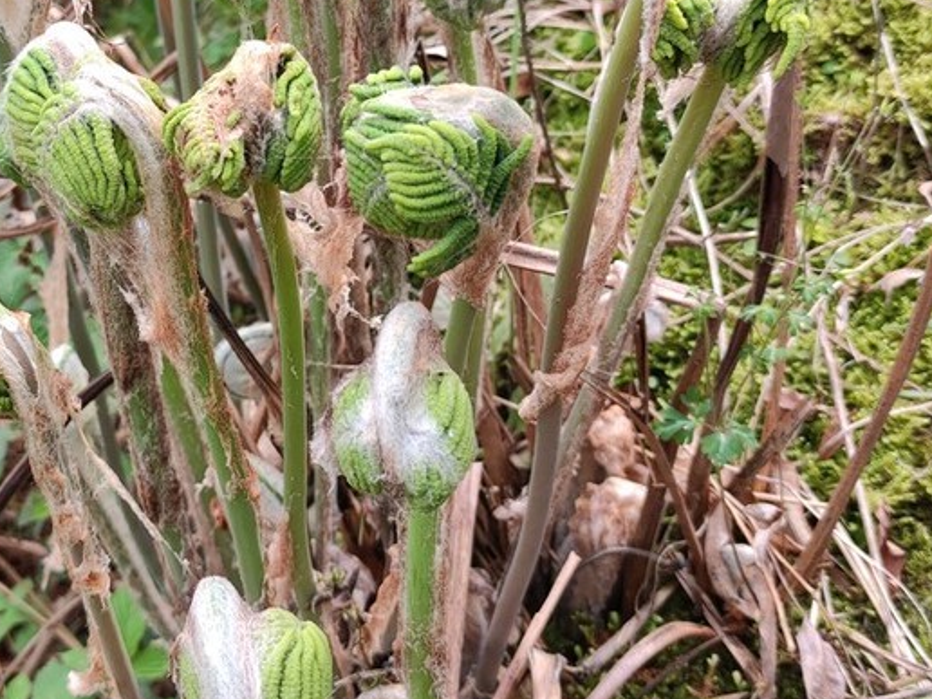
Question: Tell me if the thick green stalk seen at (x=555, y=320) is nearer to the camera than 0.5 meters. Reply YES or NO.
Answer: YES

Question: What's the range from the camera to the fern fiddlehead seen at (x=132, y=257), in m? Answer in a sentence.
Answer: I'd say 0.256 meters.

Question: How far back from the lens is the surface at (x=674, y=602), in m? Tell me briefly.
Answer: Close to 0.394 meters.

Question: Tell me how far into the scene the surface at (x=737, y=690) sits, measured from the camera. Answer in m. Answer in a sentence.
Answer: It's 0.382 meters away.

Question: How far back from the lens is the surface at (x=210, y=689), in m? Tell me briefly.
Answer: 0.253 meters, roughly.

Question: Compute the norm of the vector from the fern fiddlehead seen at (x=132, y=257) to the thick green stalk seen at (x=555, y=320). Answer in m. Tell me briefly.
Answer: Looks like 0.082 meters.

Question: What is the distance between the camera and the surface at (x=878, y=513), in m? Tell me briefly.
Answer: Approximately 0.408 meters.

